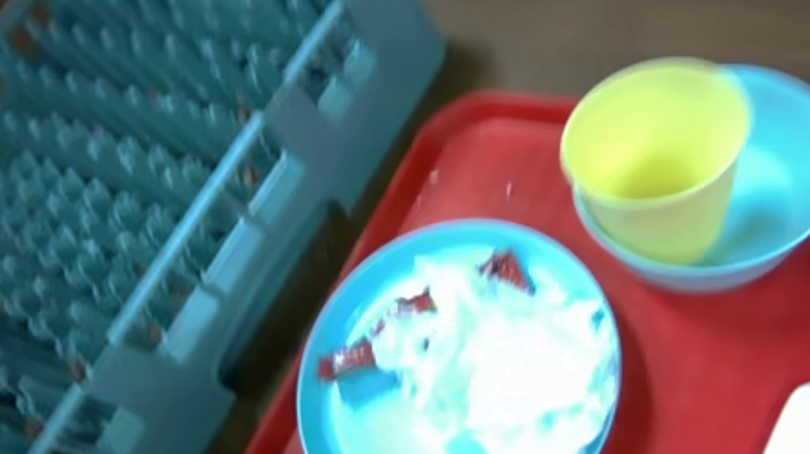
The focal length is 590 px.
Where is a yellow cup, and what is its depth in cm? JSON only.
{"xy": [661, 123], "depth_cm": 27.8}
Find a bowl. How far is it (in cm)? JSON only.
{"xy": [796, 163], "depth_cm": 29.2}
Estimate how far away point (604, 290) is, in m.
0.326
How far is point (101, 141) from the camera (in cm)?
55.8
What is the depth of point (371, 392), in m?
0.353
